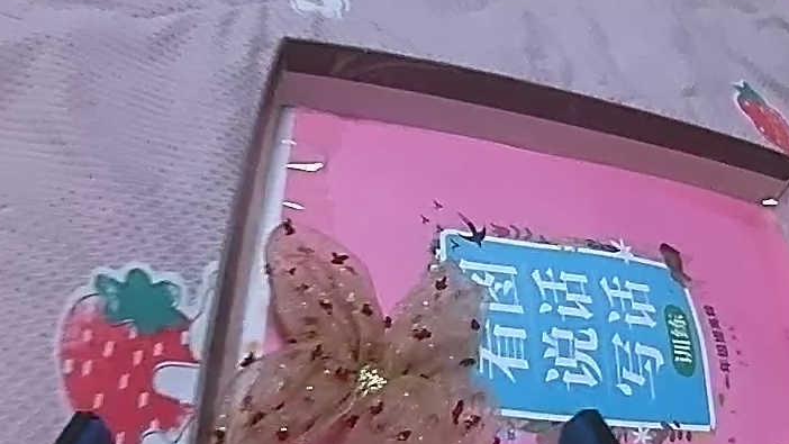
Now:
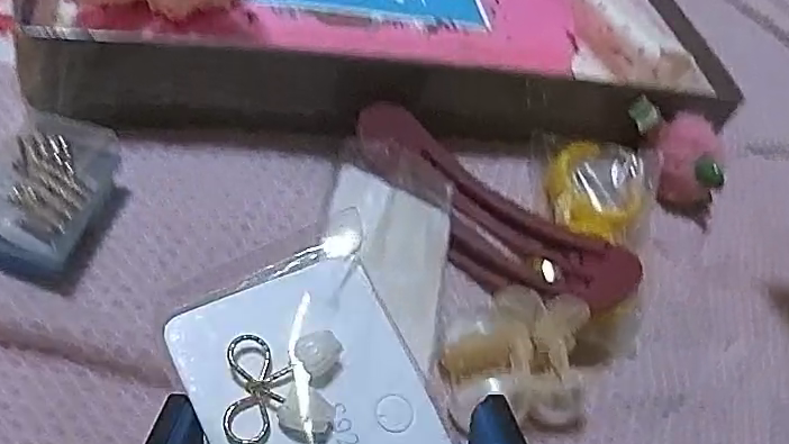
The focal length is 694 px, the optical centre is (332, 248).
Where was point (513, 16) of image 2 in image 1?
[740, 405]
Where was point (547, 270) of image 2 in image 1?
out of view
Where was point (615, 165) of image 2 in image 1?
out of view
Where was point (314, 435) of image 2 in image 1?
out of view
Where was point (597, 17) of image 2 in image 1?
out of view
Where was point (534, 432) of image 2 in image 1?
out of view
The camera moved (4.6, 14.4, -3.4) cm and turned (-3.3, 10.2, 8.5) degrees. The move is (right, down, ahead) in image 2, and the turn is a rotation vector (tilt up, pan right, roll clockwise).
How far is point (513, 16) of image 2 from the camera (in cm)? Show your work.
In image 1: (740, 405)
Lens distortion: too large to triangulate
Depth ≈ 32.4 cm
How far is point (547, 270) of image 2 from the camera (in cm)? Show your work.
In image 1: out of view, so can't triangulate
Depth ≈ 21.5 cm
